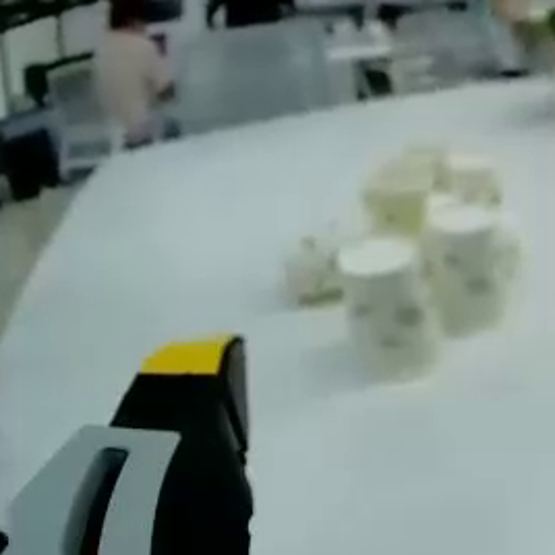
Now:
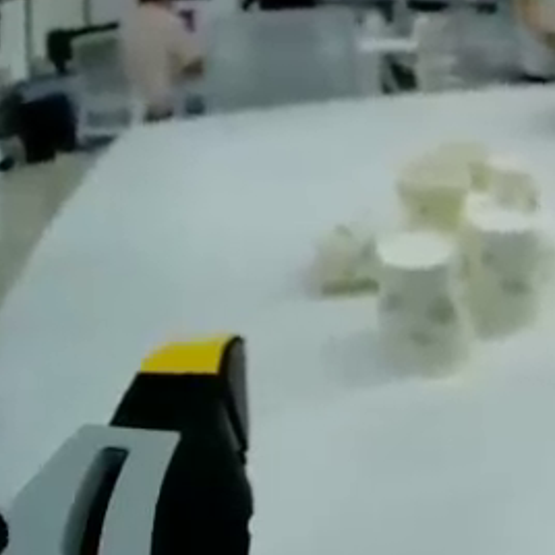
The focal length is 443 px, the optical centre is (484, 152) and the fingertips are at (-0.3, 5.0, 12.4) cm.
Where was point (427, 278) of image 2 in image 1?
[389, 284]
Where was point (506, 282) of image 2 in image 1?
[470, 282]
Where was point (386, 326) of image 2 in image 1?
[355, 333]
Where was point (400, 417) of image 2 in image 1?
[375, 421]
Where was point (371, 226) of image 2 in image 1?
[337, 236]
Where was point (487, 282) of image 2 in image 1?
[451, 283]
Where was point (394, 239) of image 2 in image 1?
[357, 247]
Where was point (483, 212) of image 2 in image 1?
[445, 213]
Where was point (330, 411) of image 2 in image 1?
[308, 418]
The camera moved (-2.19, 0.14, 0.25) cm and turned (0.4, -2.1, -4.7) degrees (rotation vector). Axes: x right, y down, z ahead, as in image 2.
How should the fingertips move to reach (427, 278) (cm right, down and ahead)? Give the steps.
Same point in image 1: (389, 284)
Lens distortion: too large to triangulate
Depth ≈ 25.1 cm
Right of the camera ≈ -3.3 cm
Down from the camera ≈ 7.4 cm
Offset = (right, down, depth) − fingertips = (-3.3, 7.4, 25.1) − (-0.3, 5.0, 12.4) = (-3.0, 2.4, 12.7) cm
Between the fingers? no
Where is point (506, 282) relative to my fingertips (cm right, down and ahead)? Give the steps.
Same point in image 1: (470, 282)
Lens distortion: small
Corrected for the turn = (470, 282) rotated by (-0.4, 2.1, 4.7) degrees = (475, 284)
Shift in x = 475 − 506 = -31 px
Pixels from centre = 475 − 484 = -9 px
Depth = (focal length × move right − pixels from centre × move ahead) / shift = (443 × (-2.19) − (-9) × 0.25) / (-31) = (-970.17 − (-2.25)) / (-31) = -967.92 / (-31) = 31.2 cm
Right of the camera ≈ 1.6 cm
Down from the camera ≈ 9.5 cm
Offset = (right, down, depth) − fingertips = (1.6, 9.5, 31.2) − (-0.3, 5.0, 12.4) = (1.9, 4.5, 18.8) cm
Between the fingers? no
